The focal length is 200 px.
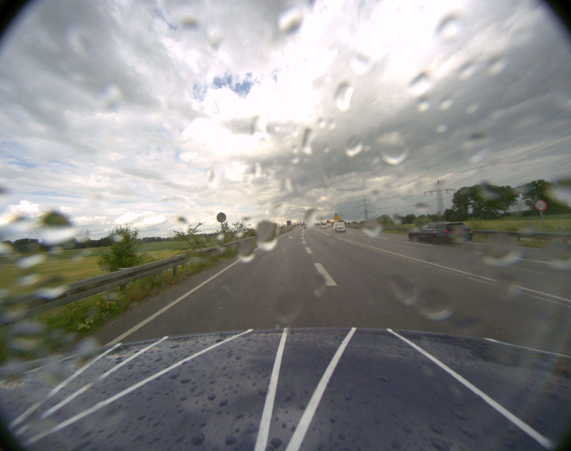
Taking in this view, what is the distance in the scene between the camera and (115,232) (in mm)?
13806

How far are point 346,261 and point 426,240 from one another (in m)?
9.47

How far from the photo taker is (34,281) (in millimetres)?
25097

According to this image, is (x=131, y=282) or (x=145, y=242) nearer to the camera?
(x=131, y=282)

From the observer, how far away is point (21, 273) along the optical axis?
116 feet

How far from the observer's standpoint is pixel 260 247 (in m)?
15.9

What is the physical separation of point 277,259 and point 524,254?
11116 millimetres

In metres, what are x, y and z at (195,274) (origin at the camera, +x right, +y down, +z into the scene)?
(-3.37, 1.72, 7.37)

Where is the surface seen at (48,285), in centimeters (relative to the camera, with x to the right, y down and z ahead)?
(-2561, 617, 2155)

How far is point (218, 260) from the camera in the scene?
403 inches

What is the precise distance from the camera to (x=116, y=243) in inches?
533

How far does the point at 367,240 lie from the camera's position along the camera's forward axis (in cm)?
1772

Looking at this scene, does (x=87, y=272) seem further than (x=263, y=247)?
Yes

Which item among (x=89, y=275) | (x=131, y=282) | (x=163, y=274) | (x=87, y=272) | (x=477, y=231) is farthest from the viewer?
(x=87, y=272)

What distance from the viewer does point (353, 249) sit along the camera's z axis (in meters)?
12.5

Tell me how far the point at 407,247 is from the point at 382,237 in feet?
25.8

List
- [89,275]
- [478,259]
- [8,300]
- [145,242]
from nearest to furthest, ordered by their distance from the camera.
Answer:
[478,259], [145,242], [8,300], [89,275]

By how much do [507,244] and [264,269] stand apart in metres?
14.6

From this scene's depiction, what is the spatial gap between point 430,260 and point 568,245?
7.92 m

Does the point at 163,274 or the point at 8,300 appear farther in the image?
the point at 8,300

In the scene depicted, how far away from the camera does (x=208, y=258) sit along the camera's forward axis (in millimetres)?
8286

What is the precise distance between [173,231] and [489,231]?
89.6 ft

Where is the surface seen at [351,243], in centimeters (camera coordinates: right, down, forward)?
(533, 127, 1651)
